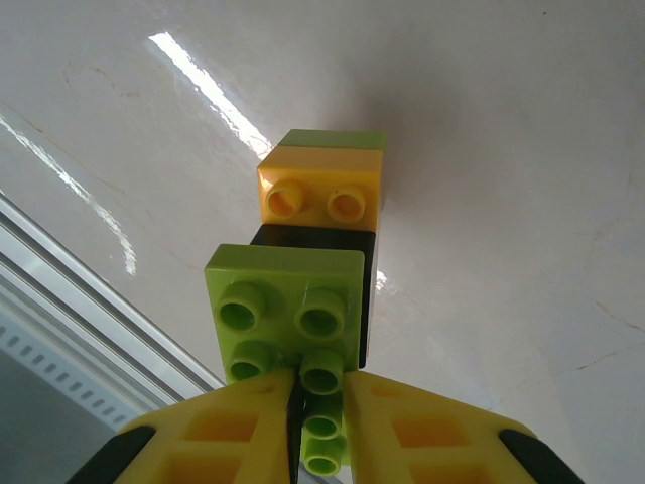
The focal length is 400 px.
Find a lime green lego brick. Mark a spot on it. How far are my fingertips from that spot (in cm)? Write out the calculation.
Where the fingertips would meet: at (326, 383), depth ≈ 9.4 cm
Lime green lego brick: at (307, 138), depth ≈ 11.9 cm
Ahead = object depth - fingertip depth = 11.9 - 9.4 = 2.5 cm
Right of the fingertips ≈ -0.5 cm
Down from the fingertips ≈ -6.5 cm
Distance = √(ahead² + right² + down²) = √(2.5² + (-0.5)² + (-6.5)²) = 7.0 cm
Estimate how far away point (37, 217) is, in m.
0.225
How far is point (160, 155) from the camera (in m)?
0.190
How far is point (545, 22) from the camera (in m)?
0.137
